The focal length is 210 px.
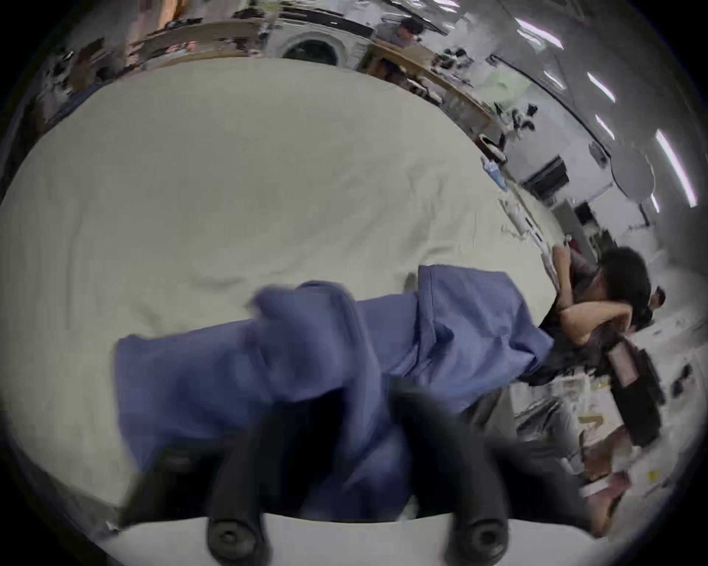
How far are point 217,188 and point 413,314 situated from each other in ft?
0.736

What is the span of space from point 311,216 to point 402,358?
0.157 metres

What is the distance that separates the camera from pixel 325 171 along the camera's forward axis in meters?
0.237

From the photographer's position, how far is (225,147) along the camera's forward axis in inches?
7.57

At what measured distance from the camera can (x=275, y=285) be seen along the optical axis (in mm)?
158

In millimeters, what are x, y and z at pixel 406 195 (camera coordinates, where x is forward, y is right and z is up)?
(283, 76, 129)

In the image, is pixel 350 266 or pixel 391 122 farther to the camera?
pixel 391 122

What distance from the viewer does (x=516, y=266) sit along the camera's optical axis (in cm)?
36.8

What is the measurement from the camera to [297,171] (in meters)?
0.220

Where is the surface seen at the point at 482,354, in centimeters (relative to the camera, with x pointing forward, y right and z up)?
(16.7, 12.1, -6.7)

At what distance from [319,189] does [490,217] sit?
15.65 inches

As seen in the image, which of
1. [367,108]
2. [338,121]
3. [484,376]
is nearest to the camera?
[484,376]

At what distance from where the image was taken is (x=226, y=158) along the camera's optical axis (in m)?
0.187

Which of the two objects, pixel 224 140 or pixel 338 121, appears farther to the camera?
pixel 338 121

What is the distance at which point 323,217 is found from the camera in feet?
0.677

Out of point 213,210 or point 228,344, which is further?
point 213,210

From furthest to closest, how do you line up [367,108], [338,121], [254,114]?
1. [367,108]
2. [338,121]
3. [254,114]

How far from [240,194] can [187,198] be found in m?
0.056

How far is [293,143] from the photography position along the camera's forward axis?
0.238m

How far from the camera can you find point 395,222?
24.7 cm

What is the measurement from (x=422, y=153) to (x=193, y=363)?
0.505 metres

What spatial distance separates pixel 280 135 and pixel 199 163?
0.397 feet

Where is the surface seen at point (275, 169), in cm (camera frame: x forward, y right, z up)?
(20.7, -9.0, 13.0)
